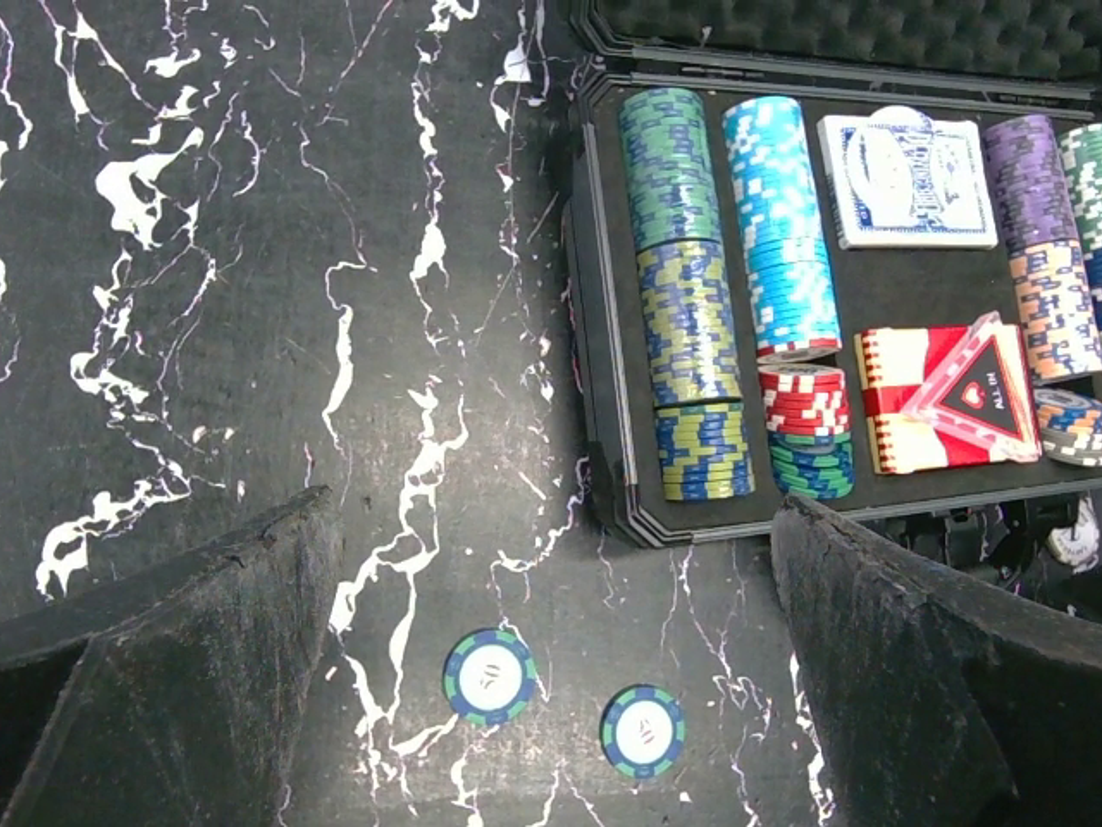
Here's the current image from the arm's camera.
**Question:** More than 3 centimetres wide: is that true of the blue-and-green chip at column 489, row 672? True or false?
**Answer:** True

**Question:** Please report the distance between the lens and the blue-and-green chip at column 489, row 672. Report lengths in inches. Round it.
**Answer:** 13 inches or so.

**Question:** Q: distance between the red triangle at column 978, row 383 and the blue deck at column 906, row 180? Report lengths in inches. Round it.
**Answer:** Best guess: 4 inches.

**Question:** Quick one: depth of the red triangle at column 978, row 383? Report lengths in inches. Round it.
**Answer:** Roughly 13 inches.

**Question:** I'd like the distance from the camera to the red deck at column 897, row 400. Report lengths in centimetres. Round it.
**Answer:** The depth is 33 centimetres.

